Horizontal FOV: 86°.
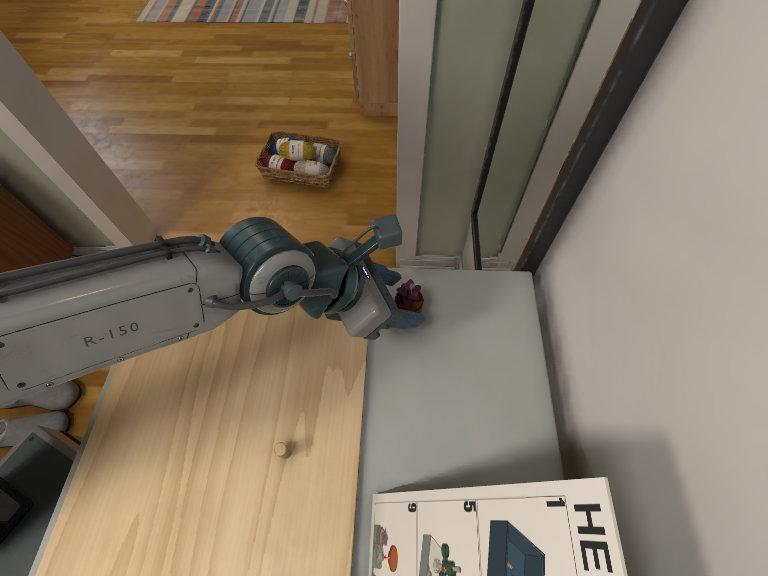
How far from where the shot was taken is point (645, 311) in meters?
0.372

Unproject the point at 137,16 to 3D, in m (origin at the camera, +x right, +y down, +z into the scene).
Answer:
(-1.521, -1.676, 2.534)

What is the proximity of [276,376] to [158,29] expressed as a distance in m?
2.803

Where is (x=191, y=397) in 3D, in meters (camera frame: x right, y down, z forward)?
(-0.251, 0.143, 0.535)

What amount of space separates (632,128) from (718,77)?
109 mm

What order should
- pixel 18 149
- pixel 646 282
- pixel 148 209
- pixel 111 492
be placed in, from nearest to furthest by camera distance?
pixel 646 282, pixel 111 492, pixel 18 149, pixel 148 209

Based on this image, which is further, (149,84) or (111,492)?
(149,84)

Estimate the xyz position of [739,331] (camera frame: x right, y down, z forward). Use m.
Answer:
(0.233, 0.028, 0.269)

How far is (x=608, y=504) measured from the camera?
0.240 m

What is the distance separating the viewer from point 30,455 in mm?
1013

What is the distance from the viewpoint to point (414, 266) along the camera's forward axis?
1.546 m

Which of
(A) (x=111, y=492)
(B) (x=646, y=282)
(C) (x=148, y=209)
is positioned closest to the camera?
(B) (x=646, y=282)

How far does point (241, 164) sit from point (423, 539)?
1821 millimetres

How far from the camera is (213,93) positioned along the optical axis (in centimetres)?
213.3

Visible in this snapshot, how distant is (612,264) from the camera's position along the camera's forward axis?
0.433 m

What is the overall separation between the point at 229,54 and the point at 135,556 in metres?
2.530

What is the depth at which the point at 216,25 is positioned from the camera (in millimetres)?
2465

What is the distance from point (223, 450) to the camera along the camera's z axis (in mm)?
501

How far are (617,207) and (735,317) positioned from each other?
0.609 feet

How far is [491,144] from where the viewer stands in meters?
0.943

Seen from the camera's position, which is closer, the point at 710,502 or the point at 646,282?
the point at 710,502

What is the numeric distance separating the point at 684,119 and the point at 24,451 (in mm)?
1431
